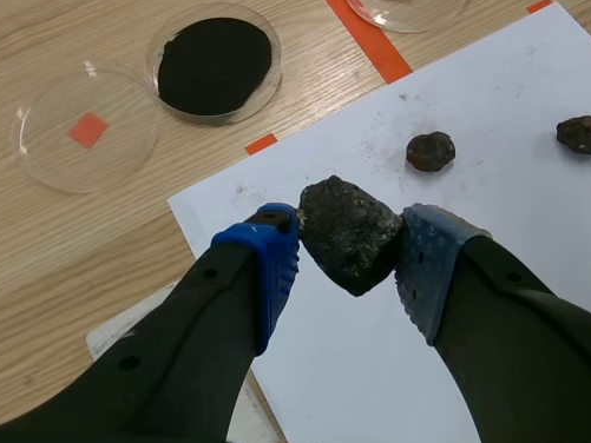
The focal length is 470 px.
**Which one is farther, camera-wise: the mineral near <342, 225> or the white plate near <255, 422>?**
The white plate

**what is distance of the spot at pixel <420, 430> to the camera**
23.2 cm

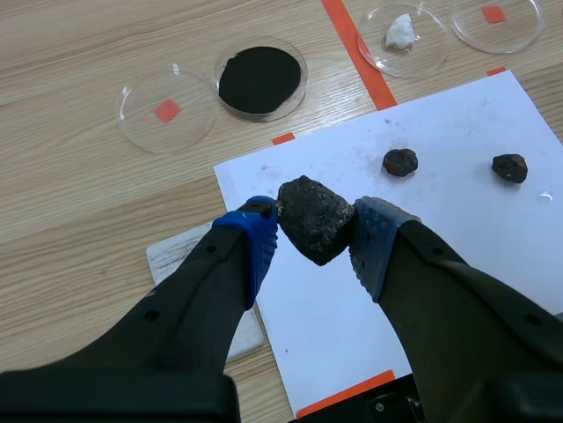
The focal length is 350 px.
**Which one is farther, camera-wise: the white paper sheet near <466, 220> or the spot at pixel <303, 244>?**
The white paper sheet near <466, 220>

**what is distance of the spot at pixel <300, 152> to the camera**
30.7 cm

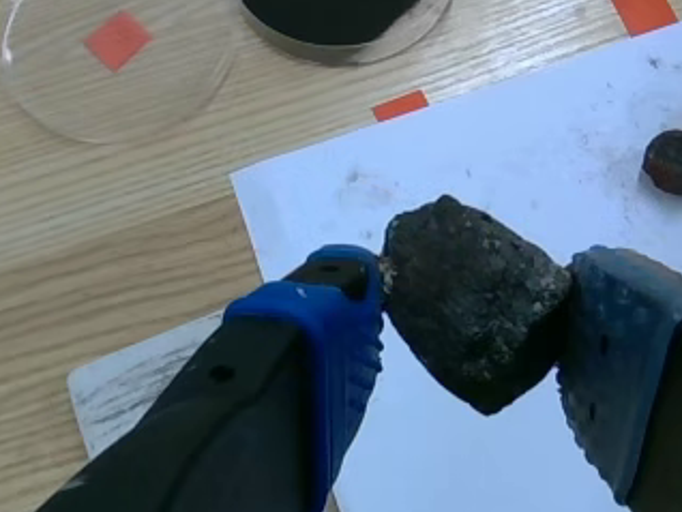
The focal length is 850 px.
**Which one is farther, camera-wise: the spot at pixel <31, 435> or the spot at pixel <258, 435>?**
The spot at pixel <31, 435>

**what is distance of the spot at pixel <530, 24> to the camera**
32.2 cm

